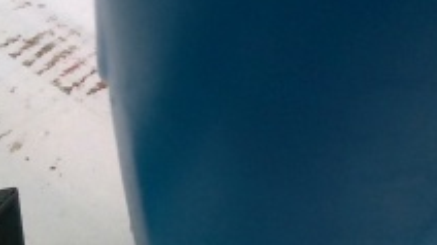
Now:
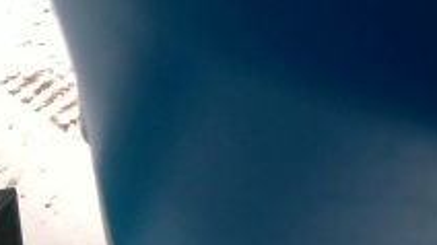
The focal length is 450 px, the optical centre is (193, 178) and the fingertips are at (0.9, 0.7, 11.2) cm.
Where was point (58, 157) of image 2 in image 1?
[62, 120]
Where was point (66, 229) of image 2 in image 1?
[72, 191]
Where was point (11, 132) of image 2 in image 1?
[13, 96]
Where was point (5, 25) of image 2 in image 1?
out of view
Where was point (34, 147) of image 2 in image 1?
[37, 110]
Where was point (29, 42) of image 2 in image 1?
[29, 3]
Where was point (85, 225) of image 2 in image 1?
[91, 187]
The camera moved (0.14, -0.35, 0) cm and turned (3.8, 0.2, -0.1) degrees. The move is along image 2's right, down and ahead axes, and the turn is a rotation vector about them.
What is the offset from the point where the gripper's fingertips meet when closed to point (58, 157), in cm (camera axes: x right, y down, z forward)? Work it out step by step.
In image 1: (62, 120)
Lens distortion: small
With the camera's turn undone = (62, 120) rotated by (-3.8, -0.2, 0.1) degrees = (61, 150)
Shift in y = 150 - 157 = -7 px, too small to triangulate
Estimated depth ≈ 21.9 cm
Right of the camera = (x - centre x) · depth / focal length = (58 - 193) · 21.9 / 450 = -6.6 cm
Down from the camera = (y - centre y) · depth / focal length = (157 - 178) · 21.9 / 450 = -1.0 cm
Offset = (right, down, depth) - fingertips = (-6.6, -1.0, 21.9) - (0.9, 0.7, 11.2) = (-7.5, -1.7, 10.7) cm
Between the fingers? no
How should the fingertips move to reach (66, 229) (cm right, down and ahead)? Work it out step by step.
In image 1: (72, 191)
Lens distortion: small
With the camera's turn undone = (72, 191) rotated by (-3.8, -0.2, 0.1) degrees = (70, 221)
Shift in y = 221 - 229 = -8 px, too small to triangulate
Estimated depth ≈ 19.1 cm
Right of the camera = (x - centre x) · depth / focal length = (66 - 193) · 19.1 / 450 = -5.4 cm
Down from the camera = (y - centre y) · depth / focal length = (229 - 178) · 19.1 / 450 = 2.2 cm
Offset = (right, down, depth) - fingertips = (-5.4, 2.2, 19.1) - (0.9, 0.7, 11.2) = (-6.3, 1.5, 7.9) cm
Between the fingers? no
